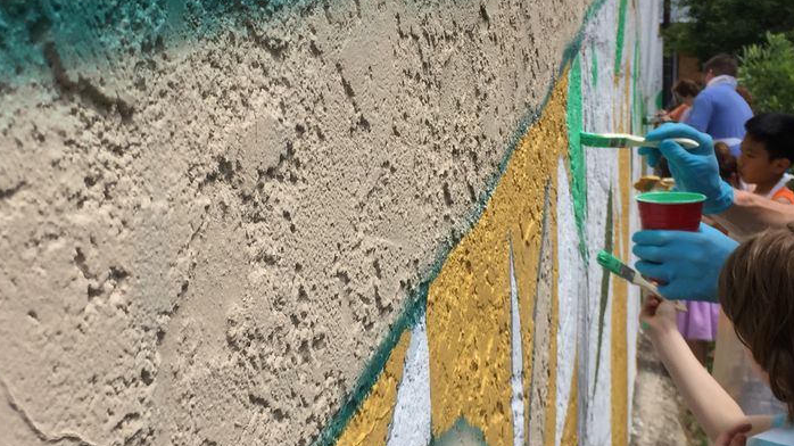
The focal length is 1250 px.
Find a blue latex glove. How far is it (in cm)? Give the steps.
Position in the image: (684, 261)
Endpoints: (633, 254), (722, 266)
Span in the image = √((722 − 633)² + (266 − 254)²) = 90 px
Real span ≈ 11.9 cm
Depth = focal length × real span / span in the image = 1250 × 11.9 / 90 = 165.3 cm
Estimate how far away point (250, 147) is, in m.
0.710
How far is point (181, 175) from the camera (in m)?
0.673
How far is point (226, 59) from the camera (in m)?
0.697
